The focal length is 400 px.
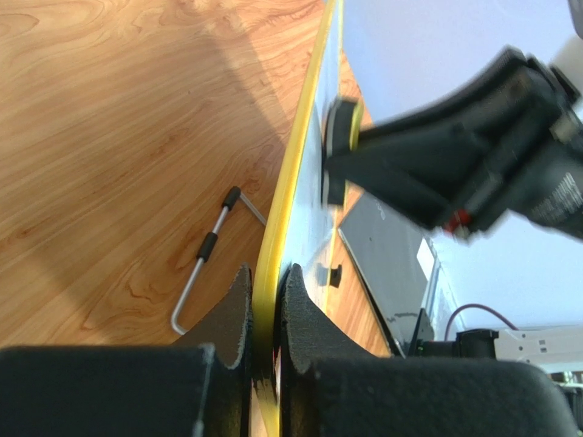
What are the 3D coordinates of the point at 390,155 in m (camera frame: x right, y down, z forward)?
(0.058, -0.037, 0.239)

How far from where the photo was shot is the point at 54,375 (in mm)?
32

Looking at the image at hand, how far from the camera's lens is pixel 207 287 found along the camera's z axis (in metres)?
0.330

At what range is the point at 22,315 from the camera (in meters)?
0.212

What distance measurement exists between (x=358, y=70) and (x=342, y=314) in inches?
17.60

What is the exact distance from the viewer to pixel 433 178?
23.8 centimetres

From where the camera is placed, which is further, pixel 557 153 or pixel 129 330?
pixel 129 330

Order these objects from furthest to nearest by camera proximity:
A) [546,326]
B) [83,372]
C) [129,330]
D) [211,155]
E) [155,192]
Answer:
[546,326] > [211,155] > [155,192] > [129,330] > [83,372]

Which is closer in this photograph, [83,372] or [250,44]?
[83,372]

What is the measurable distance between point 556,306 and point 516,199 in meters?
0.790

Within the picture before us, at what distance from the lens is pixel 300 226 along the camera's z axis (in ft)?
0.509

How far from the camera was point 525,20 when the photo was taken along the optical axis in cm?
59.9

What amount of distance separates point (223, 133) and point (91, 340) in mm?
227

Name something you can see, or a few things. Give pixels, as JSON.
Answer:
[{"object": "metal wire leg", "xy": [203, 260]}]

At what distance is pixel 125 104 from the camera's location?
298 mm

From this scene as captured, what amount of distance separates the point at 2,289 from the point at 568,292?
95.5cm

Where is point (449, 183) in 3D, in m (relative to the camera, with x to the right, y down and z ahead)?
(0.092, -0.020, 0.236)

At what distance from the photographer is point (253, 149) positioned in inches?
16.69
